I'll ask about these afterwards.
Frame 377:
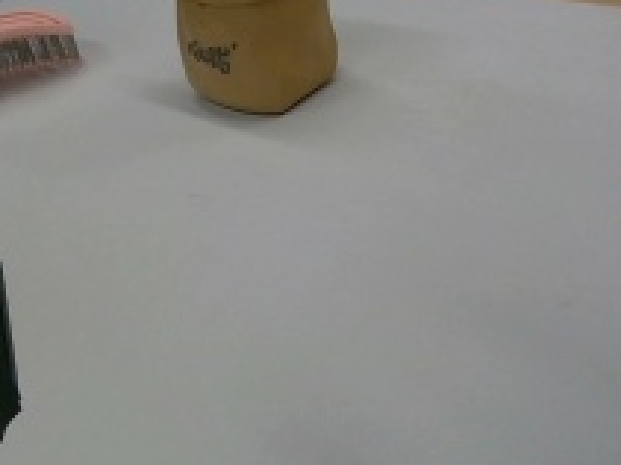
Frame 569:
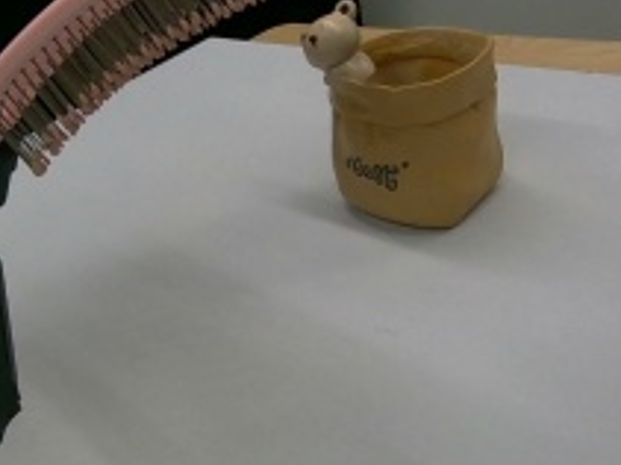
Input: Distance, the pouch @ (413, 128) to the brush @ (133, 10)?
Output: 0.134 m
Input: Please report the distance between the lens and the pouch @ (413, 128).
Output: 0.286 m
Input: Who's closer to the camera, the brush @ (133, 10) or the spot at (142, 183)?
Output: the brush @ (133, 10)
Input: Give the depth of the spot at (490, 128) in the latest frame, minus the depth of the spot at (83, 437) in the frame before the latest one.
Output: 0.120 m
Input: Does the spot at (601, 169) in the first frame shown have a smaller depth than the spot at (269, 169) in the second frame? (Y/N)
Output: Y
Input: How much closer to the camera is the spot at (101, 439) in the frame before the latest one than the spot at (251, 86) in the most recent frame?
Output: 0.354 m
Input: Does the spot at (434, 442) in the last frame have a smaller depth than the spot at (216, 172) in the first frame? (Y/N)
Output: Y
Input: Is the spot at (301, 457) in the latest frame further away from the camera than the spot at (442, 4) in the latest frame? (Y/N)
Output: N
